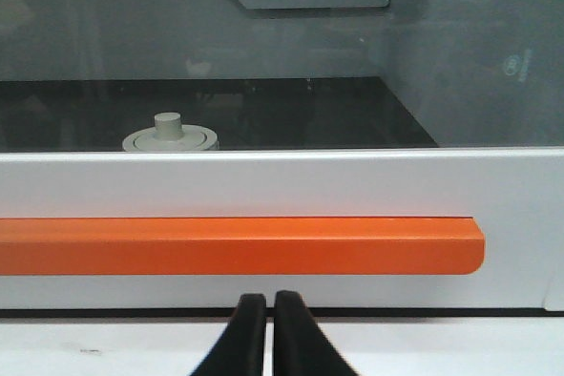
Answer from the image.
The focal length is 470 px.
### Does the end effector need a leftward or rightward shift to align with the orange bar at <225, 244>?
Looks like left.

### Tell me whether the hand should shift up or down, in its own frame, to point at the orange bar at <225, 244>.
Shift down.

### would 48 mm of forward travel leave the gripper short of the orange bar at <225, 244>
yes

